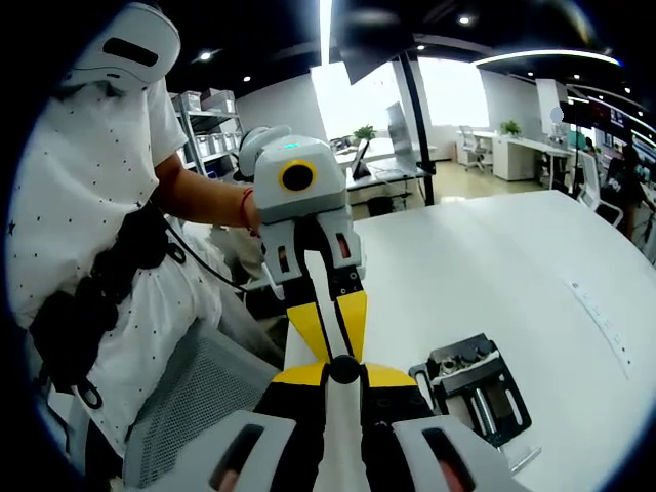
Q: Give the depth of the point at column 522, row 228 relative to the camera. (Unit: mm) No need to be exact.
A: approx. 453 millimetres
Q: The point at column 201, row 134 and the point at column 513, row 207: which is further from the camera?
A: the point at column 201, row 134
Q: How far away from the viewer does the point at column 174, row 281 sit? (Unit: mm) No need to be exact.
A: approx. 207 millimetres
Q: How long would a straight line from the point at column 189, row 167 to the point at column 234, row 362 be? (Unit: mm) No need to be exact.
A: approx. 1918 millimetres
Q: Identify whichever of the point at column 265, row 97 and the point at column 234, row 362 lies farther from the camera.
A: the point at column 265, row 97
Q: What's the range from the camera to the point at column 189, row 167? (Unit: mm) No need to be exact.
A: approx. 1458 millimetres
Q: How much is the distance from the point at column 265, row 97 to the point at column 201, row 134? (Unit: mm) No need to be exact.
A: approx. 2107 millimetres
Q: Can you measure the point at column 174, row 281 to the point at column 522, row 228? (Unit: mm) No need to be exact.
A: approx. 773 millimetres
